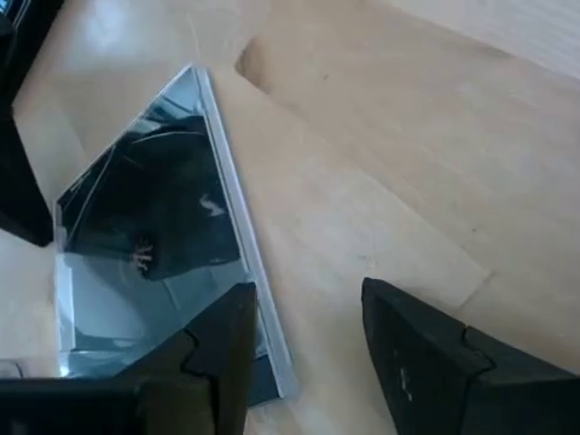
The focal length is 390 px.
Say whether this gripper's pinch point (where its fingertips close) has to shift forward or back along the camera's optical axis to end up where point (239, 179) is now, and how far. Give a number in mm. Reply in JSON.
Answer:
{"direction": "forward", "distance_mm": 22}

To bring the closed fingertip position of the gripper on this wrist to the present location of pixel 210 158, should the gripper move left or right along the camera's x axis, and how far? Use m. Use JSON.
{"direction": "left", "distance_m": 0.034}

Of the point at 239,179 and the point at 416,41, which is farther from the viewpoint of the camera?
the point at 239,179

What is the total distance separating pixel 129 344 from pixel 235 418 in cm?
9.3

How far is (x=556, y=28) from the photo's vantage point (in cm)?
8.7

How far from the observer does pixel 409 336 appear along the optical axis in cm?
7.9

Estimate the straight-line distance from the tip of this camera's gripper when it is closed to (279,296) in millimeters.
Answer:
8

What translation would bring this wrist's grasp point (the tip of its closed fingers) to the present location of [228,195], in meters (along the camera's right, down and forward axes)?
(-0.026, -0.028, 0.024)

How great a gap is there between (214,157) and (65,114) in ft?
0.527

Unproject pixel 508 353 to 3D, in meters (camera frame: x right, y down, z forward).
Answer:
(0.036, 0.023, 0.066)

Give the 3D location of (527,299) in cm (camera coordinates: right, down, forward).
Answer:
(4.7, 1.6, 7.9)

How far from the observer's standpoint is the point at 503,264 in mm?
83

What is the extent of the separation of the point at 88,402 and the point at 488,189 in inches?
3.34

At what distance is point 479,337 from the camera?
0.234 ft

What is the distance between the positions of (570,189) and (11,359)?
273 mm

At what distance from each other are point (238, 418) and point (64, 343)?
13.9 centimetres

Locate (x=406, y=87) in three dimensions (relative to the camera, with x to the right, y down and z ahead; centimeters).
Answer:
(3.0, -3.4, 10.3)

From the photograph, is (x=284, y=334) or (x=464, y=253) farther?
(x=284, y=334)

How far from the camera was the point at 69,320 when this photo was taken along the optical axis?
0.596ft

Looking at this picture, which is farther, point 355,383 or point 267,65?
point 267,65

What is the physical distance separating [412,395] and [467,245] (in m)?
0.034

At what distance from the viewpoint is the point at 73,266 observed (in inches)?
7.51

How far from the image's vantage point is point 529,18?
3.56 inches

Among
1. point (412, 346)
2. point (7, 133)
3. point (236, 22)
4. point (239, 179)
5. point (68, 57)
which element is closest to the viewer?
point (412, 346)

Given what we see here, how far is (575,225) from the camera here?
0.077 m

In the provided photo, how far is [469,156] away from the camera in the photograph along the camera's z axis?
9.1 centimetres

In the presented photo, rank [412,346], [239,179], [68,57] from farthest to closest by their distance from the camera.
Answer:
[68,57] → [239,179] → [412,346]
